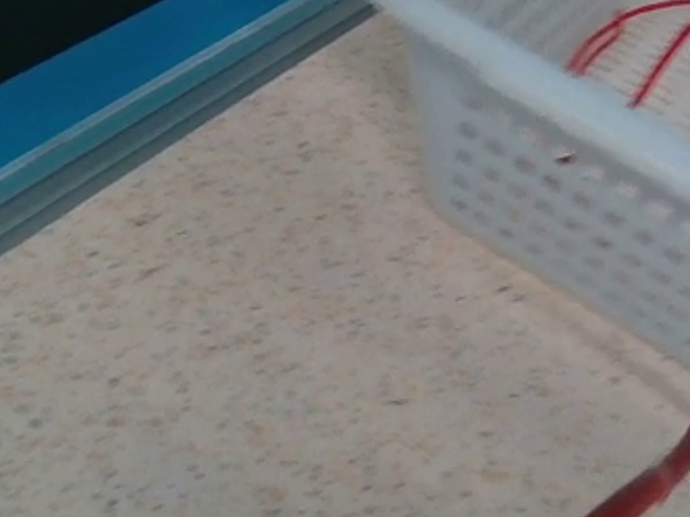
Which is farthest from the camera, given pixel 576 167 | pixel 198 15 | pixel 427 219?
pixel 198 15

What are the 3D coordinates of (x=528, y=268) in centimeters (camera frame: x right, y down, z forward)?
(6.8, 0.4, 29.5)

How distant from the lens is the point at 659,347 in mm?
275

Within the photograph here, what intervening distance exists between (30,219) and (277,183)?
87mm

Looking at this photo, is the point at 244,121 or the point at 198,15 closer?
the point at 244,121

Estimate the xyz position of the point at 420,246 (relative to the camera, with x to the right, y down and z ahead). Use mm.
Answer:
(29, -4, 302)

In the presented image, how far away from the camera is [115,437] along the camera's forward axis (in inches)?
9.49

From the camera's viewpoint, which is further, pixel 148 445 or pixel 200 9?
pixel 200 9

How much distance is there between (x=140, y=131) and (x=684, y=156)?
0.714ft

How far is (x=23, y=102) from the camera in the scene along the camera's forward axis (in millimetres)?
340

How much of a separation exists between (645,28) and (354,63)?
15.3cm

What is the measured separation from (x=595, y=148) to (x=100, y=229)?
17.1cm

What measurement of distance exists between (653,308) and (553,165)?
64 millimetres

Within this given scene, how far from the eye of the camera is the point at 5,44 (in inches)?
13.34

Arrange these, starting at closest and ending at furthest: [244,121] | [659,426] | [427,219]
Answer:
1. [659,426]
2. [427,219]
3. [244,121]

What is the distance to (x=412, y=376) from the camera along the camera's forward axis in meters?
0.26

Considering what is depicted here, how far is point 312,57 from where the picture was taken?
36.8 cm

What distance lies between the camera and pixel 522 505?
23.7cm

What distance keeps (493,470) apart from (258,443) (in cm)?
7.2

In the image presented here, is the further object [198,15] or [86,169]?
[198,15]

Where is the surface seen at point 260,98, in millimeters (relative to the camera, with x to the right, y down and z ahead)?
(-33, -65, 346)

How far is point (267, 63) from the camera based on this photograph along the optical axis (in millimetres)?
367

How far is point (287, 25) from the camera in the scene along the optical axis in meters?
0.39
